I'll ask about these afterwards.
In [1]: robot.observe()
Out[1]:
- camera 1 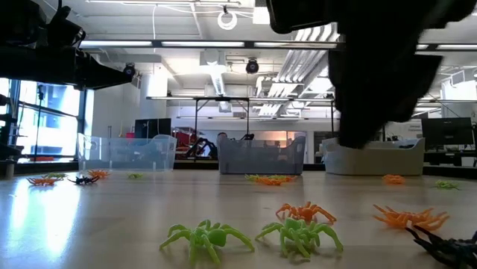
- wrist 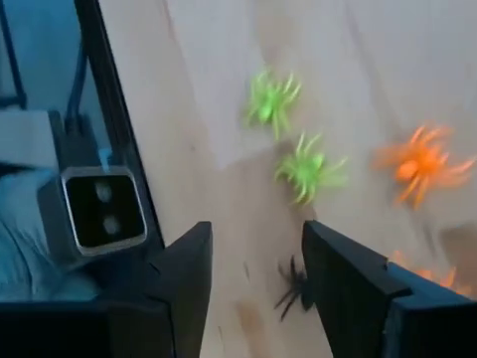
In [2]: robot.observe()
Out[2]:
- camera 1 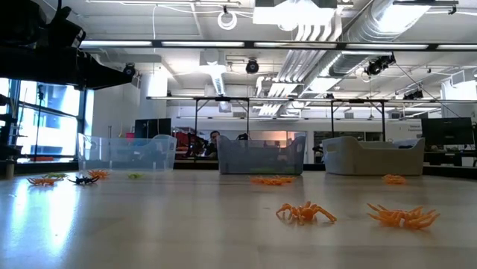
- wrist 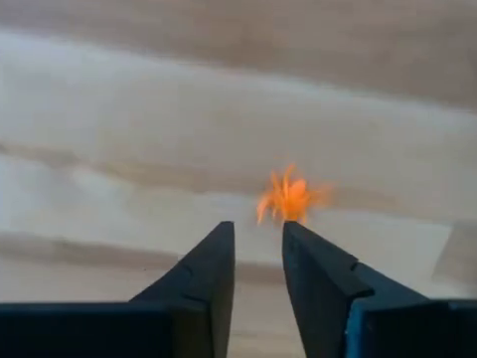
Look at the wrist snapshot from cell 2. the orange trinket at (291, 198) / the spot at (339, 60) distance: 0.063 meters
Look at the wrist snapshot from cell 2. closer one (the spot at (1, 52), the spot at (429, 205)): The spot at (1, 52)
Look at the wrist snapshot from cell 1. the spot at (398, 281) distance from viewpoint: 0.066 meters
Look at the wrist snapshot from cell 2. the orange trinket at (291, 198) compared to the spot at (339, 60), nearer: The spot at (339, 60)
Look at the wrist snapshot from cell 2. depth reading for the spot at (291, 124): 0.140 meters
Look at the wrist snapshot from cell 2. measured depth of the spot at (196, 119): 0.137 meters
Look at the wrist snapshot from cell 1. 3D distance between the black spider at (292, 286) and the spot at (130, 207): 0.098 meters
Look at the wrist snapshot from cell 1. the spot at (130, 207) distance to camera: 0.181 meters
